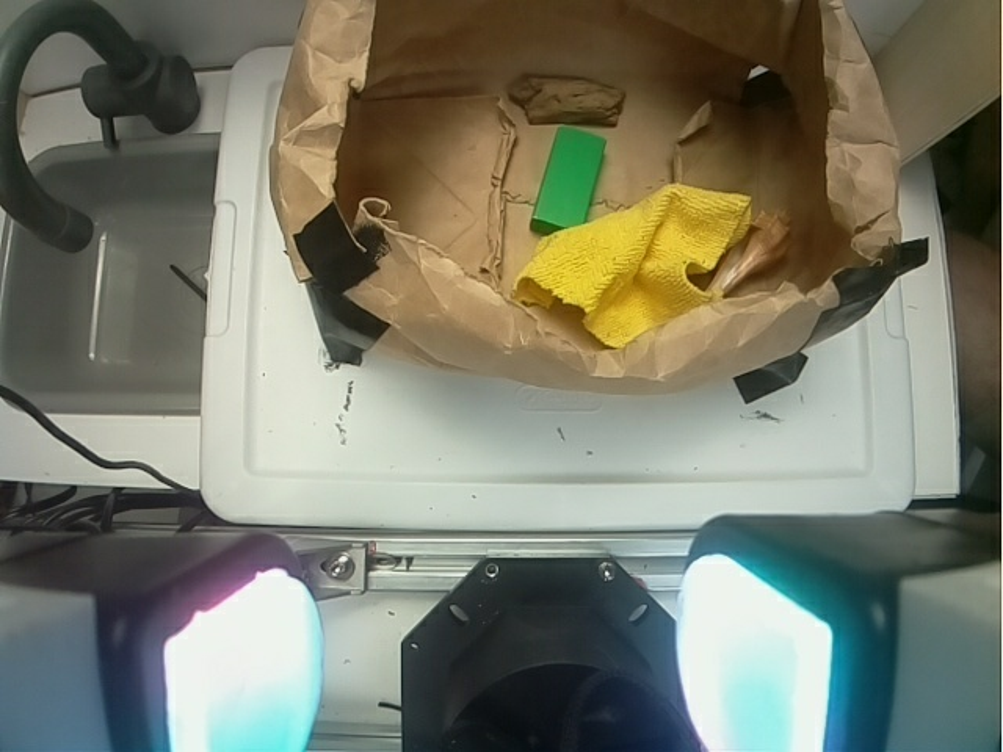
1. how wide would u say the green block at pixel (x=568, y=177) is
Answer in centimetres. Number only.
3
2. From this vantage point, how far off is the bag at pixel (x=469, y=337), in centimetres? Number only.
18
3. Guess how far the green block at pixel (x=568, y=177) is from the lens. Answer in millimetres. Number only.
290
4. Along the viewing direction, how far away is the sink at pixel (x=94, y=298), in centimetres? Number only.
32
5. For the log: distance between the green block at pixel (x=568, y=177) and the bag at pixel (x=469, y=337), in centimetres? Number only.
16
